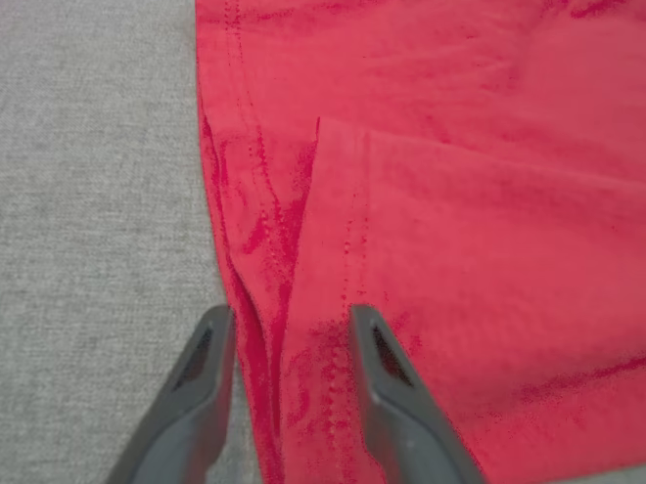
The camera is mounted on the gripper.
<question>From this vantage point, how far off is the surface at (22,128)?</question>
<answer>About 16.2 cm from the camera.</answer>
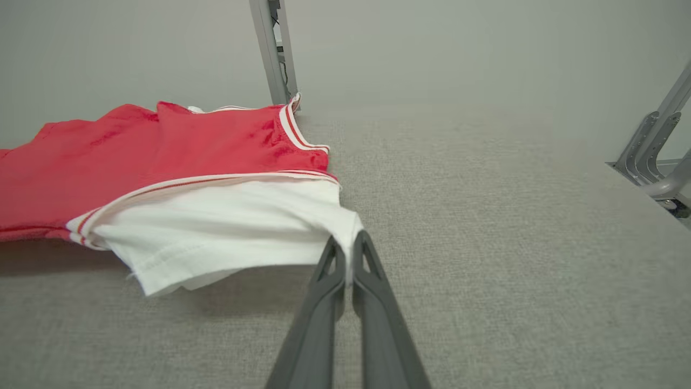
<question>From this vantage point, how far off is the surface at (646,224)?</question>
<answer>About 19.5 cm from the camera.</answer>
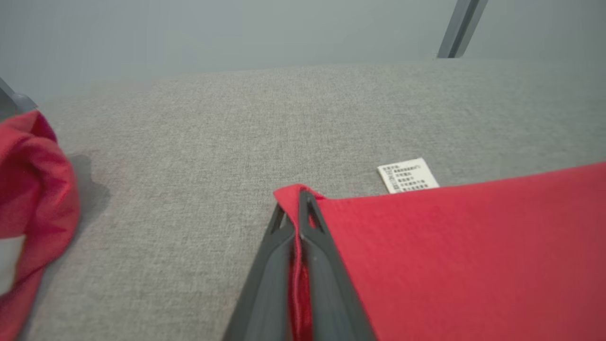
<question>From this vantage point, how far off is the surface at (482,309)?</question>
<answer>About 7.9 cm from the camera.</answer>
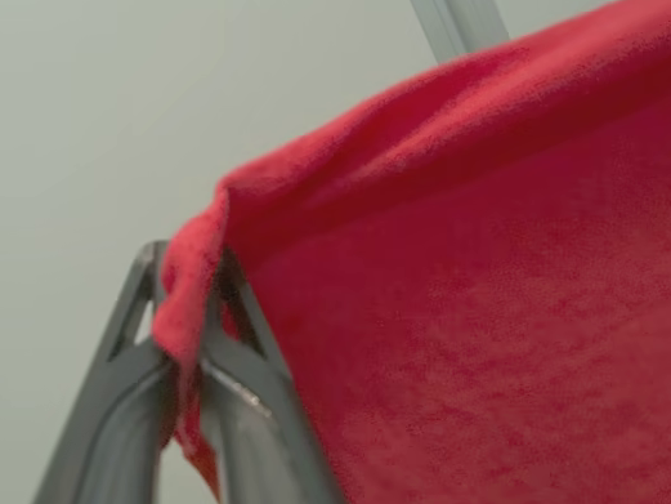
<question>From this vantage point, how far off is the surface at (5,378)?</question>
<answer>About 44.4 cm from the camera.</answer>
